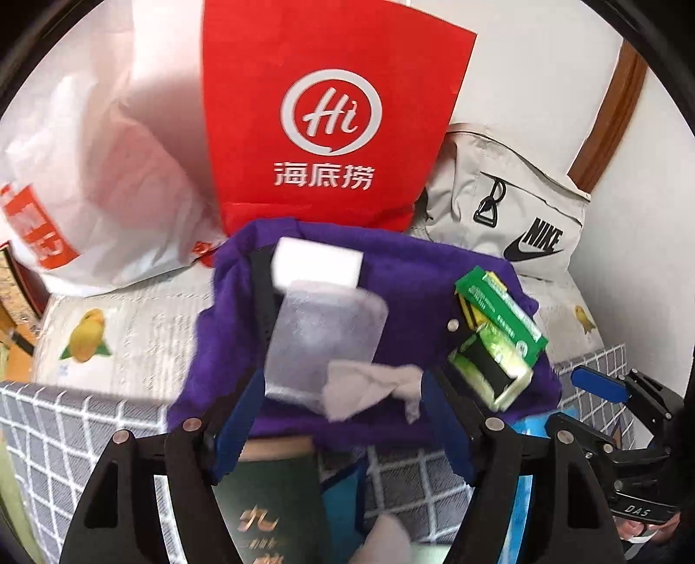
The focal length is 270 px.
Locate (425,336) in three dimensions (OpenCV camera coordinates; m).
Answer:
(0.083, 0.035, 0.257)

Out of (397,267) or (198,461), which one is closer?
(198,461)

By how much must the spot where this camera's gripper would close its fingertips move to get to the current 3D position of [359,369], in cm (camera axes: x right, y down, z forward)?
(1.3, 1.9, 7.3)

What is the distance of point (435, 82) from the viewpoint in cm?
16.1

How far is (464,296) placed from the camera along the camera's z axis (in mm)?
260

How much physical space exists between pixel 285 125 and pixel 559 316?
455mm

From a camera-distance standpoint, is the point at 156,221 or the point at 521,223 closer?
the point at 156,221

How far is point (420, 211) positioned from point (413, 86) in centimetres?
20.3

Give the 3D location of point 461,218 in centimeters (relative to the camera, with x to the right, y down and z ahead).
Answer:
(14.6, -10.2, 29.5)

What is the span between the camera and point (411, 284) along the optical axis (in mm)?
291

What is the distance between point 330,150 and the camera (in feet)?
0.702

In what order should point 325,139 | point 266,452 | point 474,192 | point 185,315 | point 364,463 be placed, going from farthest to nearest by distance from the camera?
point 474,192 > point 185,315 > point 325,139 > point 364,463 > point 266,452

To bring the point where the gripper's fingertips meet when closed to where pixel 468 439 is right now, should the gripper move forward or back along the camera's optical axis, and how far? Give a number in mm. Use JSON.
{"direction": "back", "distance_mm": 64}

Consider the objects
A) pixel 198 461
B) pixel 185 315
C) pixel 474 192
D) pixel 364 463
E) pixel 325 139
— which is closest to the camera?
pixel 198 461

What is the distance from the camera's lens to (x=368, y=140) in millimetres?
210

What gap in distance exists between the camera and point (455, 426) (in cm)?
7.7

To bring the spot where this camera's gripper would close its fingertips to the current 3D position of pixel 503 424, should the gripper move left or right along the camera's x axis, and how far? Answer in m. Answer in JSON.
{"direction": "right", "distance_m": 0.053}

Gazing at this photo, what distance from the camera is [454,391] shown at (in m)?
0.092

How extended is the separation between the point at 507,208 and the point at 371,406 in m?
0.282

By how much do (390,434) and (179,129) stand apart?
0.372m

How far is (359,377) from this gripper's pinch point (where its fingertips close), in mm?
74

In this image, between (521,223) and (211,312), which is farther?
(521,223)

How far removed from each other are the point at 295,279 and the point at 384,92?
0.181 m

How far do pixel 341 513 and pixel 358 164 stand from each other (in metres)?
0.302

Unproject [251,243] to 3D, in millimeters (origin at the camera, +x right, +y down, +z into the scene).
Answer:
(-89, -57, 245)

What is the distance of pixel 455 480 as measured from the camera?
7.15 inches

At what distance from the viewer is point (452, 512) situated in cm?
16.3
